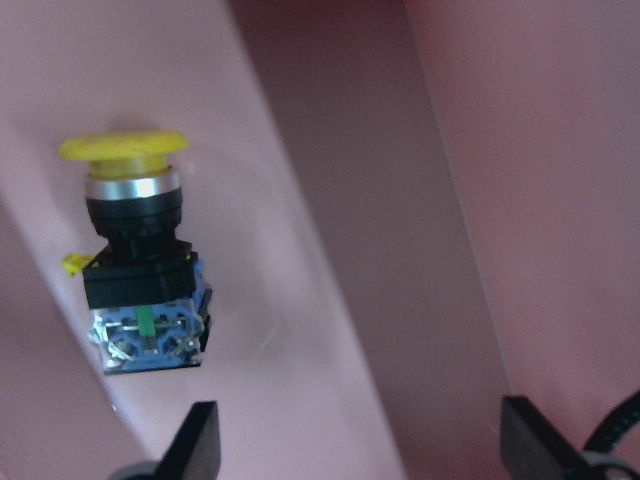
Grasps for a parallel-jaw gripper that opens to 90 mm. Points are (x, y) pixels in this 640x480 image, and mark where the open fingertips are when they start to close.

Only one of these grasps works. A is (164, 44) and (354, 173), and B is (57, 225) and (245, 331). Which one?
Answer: B

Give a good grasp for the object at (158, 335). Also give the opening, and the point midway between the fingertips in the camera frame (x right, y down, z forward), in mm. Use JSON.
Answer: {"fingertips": [[49, 250], [235, 240]], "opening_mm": 64, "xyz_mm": [-63, 1, 166]}

